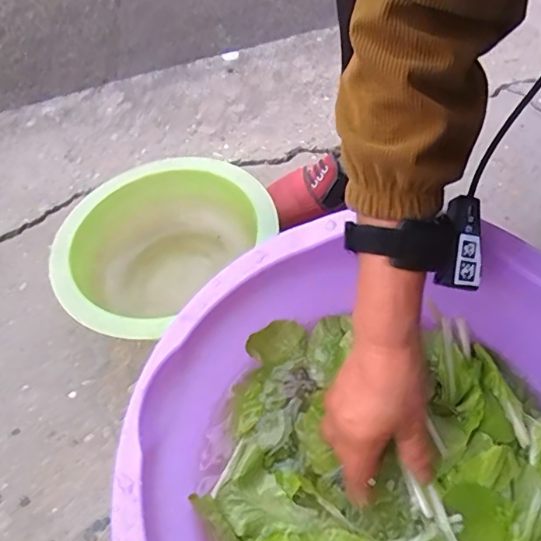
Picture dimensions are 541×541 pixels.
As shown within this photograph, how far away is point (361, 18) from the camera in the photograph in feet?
1.08

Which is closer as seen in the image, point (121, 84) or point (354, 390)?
point (354, 390)

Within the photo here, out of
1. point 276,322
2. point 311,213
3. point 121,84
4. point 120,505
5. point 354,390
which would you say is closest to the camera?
point 120,505

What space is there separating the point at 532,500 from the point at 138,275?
49.3 centimetres

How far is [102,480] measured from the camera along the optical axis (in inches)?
20.98

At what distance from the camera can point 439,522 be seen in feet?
1.38

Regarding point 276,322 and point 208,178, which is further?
point 208,178

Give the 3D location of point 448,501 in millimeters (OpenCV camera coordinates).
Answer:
(147, 190, 428)

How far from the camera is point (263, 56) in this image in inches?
39.66

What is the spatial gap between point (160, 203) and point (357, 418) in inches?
16.52

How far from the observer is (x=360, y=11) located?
1.088 ft

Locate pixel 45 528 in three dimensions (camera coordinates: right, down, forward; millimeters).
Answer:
(-221, 254, 514)

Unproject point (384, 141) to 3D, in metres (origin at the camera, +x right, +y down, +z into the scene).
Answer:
(0.076, -0.087, 0.346)

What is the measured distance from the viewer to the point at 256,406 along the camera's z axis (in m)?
0.49

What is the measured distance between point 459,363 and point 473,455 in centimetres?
8.2

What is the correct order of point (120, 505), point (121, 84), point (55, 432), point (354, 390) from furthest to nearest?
point (121, 84), point (55, 432), point (354, 390), point (120, 505)

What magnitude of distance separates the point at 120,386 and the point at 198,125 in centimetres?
48.4

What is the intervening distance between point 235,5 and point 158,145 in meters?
0.84

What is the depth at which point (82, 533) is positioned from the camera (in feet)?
1.66

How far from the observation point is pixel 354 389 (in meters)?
0.40

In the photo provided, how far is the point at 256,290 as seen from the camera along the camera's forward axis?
47.0 centimetres

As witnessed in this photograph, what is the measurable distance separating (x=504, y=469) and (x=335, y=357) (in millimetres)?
172

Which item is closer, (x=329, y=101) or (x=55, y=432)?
(x=55, y=432)
